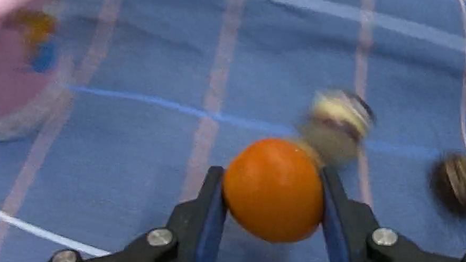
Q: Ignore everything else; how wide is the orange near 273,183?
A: 3.3 cm.
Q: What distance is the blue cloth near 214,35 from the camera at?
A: 21.8 cm.
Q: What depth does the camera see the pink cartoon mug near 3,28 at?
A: 10.3 cm.
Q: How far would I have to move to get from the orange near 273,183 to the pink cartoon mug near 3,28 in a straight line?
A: 13.0 cm.
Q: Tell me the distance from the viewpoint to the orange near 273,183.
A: 9.8 cm.
